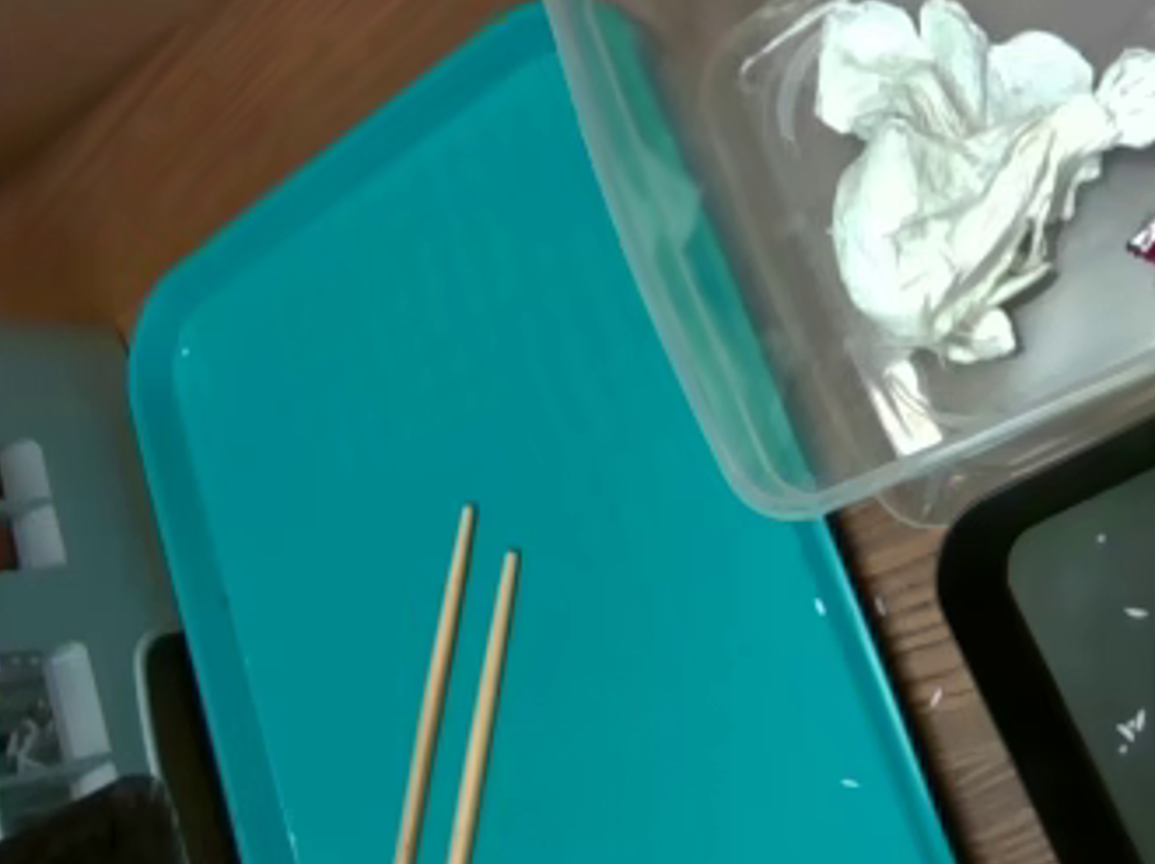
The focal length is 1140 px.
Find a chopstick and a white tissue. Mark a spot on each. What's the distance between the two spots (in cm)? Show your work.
Chopstick: at (509, 571), depth ≈ 43.6 cm
White tissue: at (992, 120), depth ≈ 34.2 cm
Difference across the image ≈ 22.0 cm
Depth difference = 43.6 − 34.2 = 9.4 cm
Distance = √(difference across the image² + depth difference²) = √(22.0² + 9.4²) = 23.9 cm
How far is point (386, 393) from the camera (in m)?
0.475
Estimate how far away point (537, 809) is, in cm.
42.6
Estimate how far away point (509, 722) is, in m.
0.435
